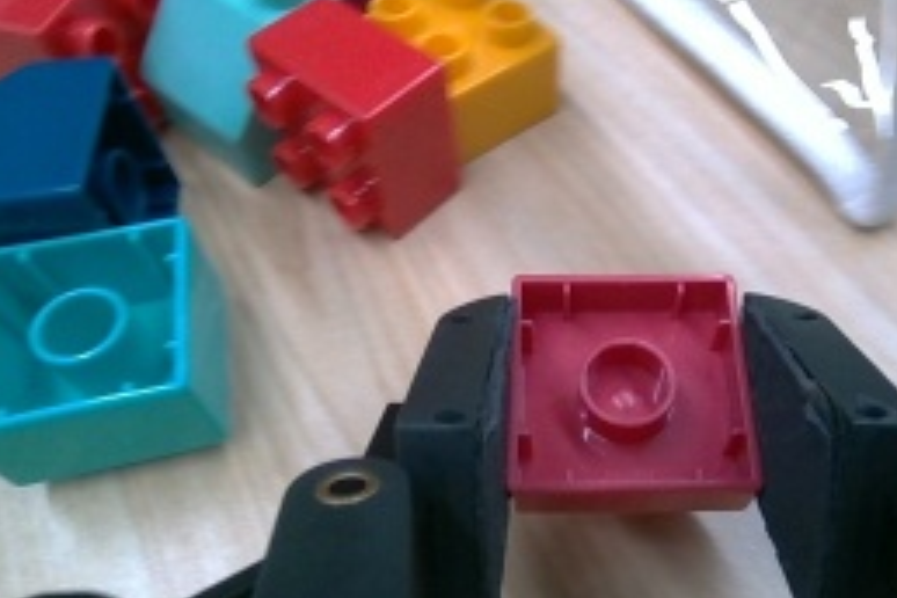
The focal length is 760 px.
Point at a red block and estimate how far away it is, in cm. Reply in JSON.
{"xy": [631, 398], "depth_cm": 9.4}
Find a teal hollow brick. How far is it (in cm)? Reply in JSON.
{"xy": [88, 363], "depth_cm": 10.7}
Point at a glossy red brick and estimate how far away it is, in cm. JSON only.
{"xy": [60, 5], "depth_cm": 13.5}
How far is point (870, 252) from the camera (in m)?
0.149
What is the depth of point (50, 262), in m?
0.117
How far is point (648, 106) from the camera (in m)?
0.170
